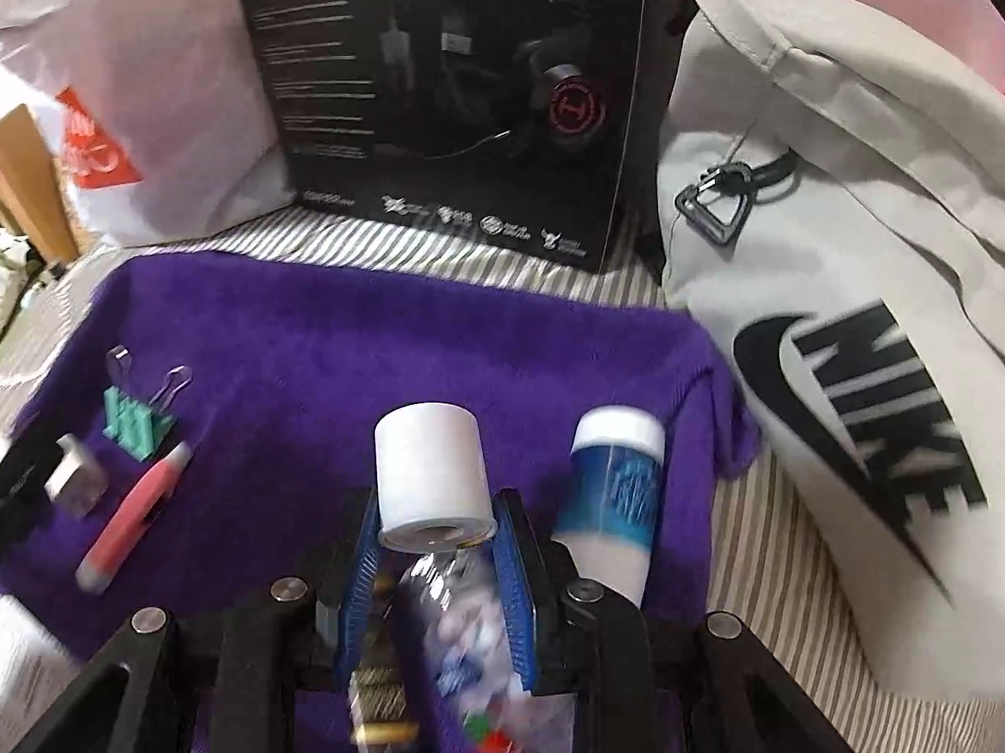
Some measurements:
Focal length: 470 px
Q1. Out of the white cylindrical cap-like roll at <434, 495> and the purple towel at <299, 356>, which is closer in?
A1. white cylindrical cap-like roll

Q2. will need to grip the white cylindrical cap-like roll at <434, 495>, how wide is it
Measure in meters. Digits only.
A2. 0.026

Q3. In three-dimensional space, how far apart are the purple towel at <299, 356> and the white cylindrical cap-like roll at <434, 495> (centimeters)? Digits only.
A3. 14.5

